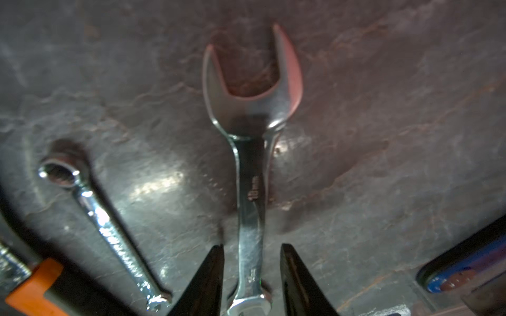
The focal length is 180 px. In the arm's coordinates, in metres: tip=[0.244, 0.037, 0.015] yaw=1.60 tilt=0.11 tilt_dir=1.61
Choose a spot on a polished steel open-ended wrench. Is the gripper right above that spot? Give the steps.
Polished steel open-ended wrench: pixel (250, 191)
Spot straight below the gripper: (250, 248)
Offset right in the picture ≈ 0.000 m
Offset up in the picture ≈ 0.036 m
Picture right, in the arm's axes = (cos(yaw), sin(yaw)) = (cos(1.60), sin(1.60)) = (-0.029, 1.000)
Picture up, in the arm's axes = (-sin(yaw), cos(yaw)) = (-1.000, -0.029)
Move = offset right · picture right + offset up · picture up = 0.000 · (-0.029, 1.000) + 0.036 · (-1.000, -0.029) = (-0.036, -0.001) m
Target = tip + move = (0.244, 0.037) + (-0.036, -0.001) = (0.208, 0.036) m
Distance to move = √((-0.036)² + (-0.001)²) = 0.036 m
Lined up (within 0.02 m)? 0.036 ≥ 0.02, so no
